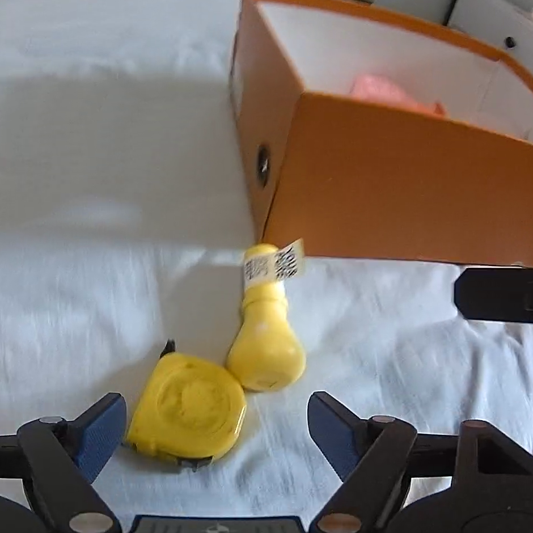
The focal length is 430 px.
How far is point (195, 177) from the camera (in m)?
0.308
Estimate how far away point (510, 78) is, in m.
0.328
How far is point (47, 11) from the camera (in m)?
0.490
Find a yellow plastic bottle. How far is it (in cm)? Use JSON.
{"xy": [266, 357], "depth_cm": 20.4}
